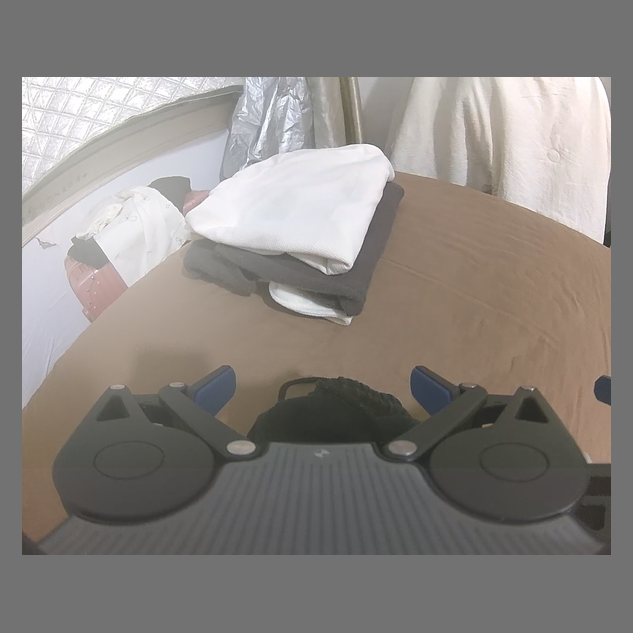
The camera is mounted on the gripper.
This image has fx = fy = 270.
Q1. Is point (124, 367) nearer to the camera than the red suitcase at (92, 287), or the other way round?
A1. point (124, 367)

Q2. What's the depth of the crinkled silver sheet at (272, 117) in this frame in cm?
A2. 84.0 centimeters

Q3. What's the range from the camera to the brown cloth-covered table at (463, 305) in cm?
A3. 36.2 centimeters

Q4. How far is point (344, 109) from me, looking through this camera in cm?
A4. 98.7 centimeters

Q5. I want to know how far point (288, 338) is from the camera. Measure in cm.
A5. 35.6 centimeters

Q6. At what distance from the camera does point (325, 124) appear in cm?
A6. 94.4 centimeters

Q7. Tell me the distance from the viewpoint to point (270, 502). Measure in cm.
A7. 4.7 centimeters

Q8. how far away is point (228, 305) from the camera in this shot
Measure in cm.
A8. 40.3 centimeters

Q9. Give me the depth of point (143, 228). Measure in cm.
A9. 46.5 centimeters

